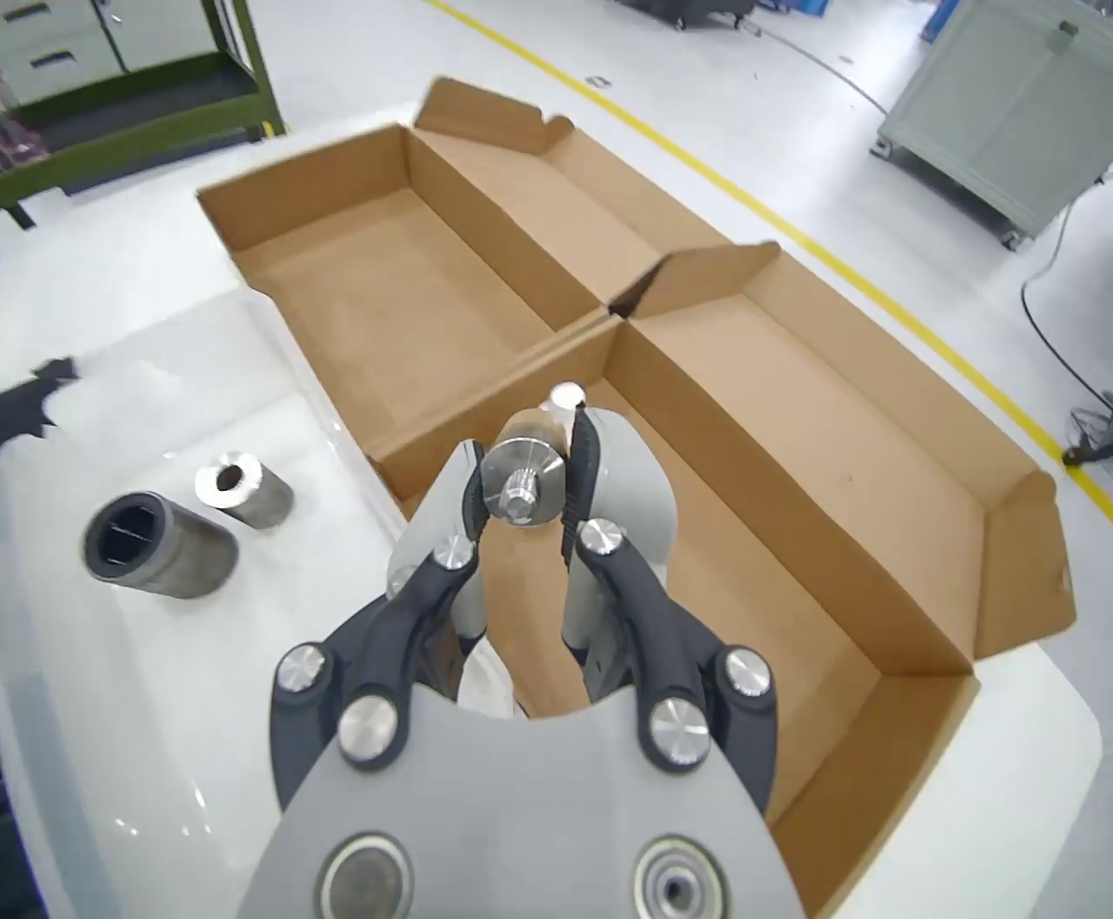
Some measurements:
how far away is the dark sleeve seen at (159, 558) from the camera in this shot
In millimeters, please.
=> About 215 millimeters
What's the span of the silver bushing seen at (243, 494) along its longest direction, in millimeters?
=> About 59 millimeters
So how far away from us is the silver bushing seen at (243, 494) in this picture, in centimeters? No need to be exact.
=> About 25 centimeters
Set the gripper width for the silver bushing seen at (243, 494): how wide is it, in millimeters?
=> About 36 millimeters
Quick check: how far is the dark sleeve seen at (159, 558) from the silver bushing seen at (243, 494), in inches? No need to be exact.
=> About 2 inches
